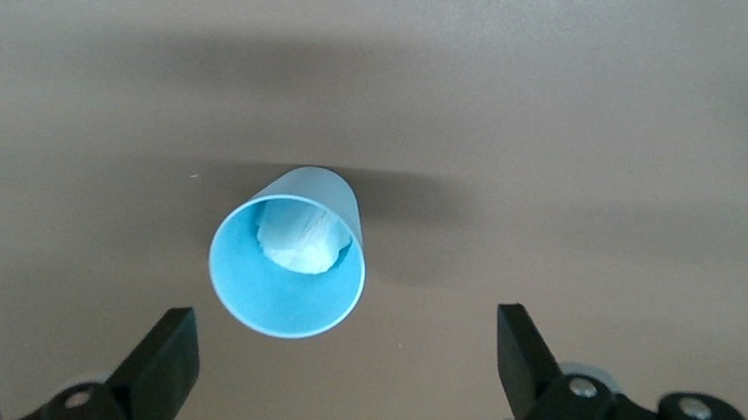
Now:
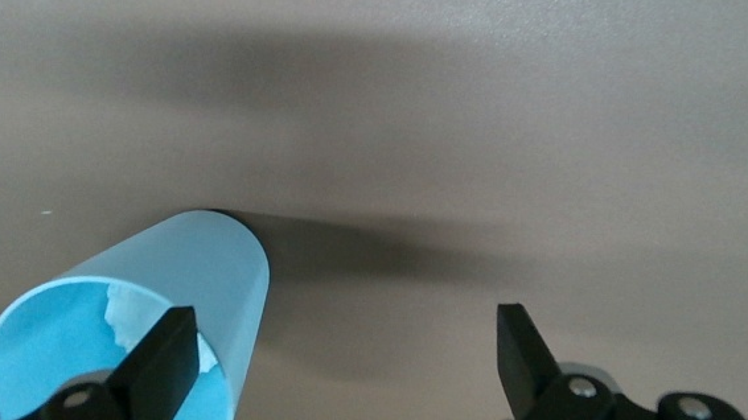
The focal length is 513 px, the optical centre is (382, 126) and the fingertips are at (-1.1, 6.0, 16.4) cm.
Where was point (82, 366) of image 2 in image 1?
[248, 268]
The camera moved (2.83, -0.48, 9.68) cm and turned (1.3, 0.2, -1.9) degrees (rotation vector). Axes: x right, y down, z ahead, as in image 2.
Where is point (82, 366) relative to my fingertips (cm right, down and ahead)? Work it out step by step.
Same point in image 1: (248, 268)
Lens distortion: small
Without the rotation = (248, 268) rotated by (-1.3, -0.2, 1.9) degrees = (240, 276)
Shift in x = 240 - 82 = 158 px
Pixels from centre = 240 - 382 = -142 px
Depth = (focal length * move right - pixels from centre * move ahead) / shift = (513 * 2.83 - (-142) * 9.68) / 158 = (1451.79 - (-1374.56)) / 158 = 2826.35 / 158 = 17.9 cm
Right of the camera ≈ -10.6 cm
Down from the camera ≈ 8.5 cm
Offset = (right, down, depth) - fingertips = (-10.6, 8.5, 17.9) - (-1.1, 6.0, 16.4) = (-9.5, 2.5, 1.5) cm
Is that point where the fingertips would close? no
